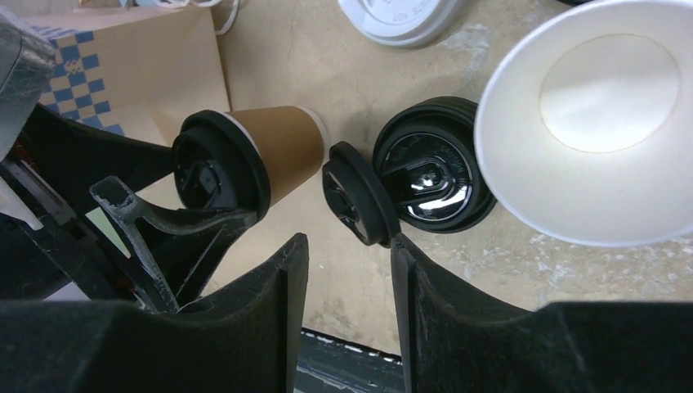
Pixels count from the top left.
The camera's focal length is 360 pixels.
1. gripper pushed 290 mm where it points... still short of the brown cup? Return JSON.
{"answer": false}
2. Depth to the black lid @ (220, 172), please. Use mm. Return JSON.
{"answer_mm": 232}
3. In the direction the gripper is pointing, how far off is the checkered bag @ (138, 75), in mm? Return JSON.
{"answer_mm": 192}
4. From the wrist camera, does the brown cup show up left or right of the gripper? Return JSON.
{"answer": "left"}
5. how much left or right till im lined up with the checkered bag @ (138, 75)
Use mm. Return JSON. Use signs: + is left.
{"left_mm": 183}
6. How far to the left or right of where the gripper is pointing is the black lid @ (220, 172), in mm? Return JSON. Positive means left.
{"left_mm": 85}
